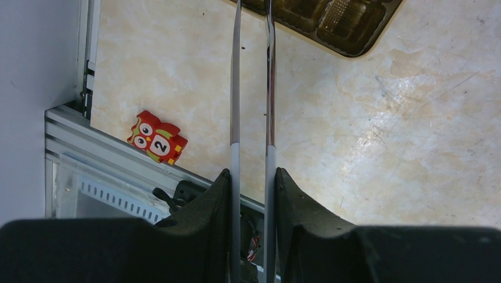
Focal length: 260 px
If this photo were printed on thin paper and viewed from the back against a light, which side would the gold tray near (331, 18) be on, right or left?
Left.
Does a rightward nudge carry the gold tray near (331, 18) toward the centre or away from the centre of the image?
Away from the centre.
